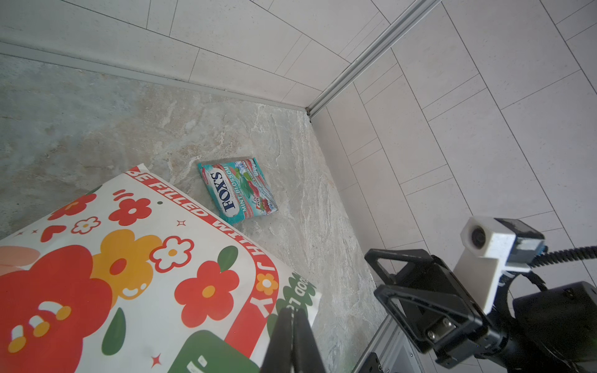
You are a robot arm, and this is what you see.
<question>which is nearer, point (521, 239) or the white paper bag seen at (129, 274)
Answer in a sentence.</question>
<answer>Of point (521, 239) and the white paper bag seen at (129, 274), nearest the camera position is the white paper bag seen at (129, 274).</answer>
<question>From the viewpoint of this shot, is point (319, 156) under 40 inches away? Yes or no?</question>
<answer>Yes</answer>
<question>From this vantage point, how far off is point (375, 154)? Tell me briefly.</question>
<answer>From the lens, point (375, 154) is about 695 millimeters away.</answer>
